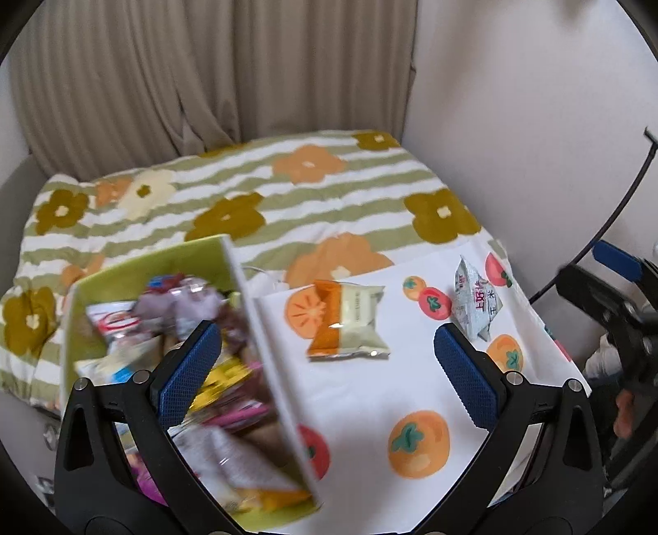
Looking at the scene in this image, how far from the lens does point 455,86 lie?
79.6cm

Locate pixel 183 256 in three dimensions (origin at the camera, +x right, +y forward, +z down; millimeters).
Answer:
(-174, 268, 2)

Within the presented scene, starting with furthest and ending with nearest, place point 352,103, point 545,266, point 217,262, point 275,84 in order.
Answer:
point 352,103, point 275,84, point 545,266, point 217,262

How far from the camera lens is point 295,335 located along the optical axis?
32.2 centimetres

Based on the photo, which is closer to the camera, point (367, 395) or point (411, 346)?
point (367, 395)

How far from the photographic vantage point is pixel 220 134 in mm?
973

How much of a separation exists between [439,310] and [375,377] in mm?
151

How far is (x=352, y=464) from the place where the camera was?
0.690ft

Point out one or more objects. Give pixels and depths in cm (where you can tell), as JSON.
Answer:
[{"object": "white fruit-print cloth", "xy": [370, 395], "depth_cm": 27.0}, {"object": "white wall", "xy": [535, 124]}, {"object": "green box", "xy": [230, 264], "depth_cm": 26.1}, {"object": "green-striped flower blanket", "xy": [247, 198], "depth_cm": 80.7}]

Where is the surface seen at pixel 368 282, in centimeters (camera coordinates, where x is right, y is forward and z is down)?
(6.1, 39.2, 4.4)

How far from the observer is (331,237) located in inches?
27.75

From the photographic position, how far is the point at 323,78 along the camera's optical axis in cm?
100.8

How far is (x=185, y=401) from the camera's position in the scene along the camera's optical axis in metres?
0.067

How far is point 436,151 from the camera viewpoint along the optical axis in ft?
3.424

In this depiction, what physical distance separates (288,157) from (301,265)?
0.554 m

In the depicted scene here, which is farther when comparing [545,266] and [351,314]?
[545,266]

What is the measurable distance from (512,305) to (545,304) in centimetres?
50.2

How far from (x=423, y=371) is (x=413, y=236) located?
492mm
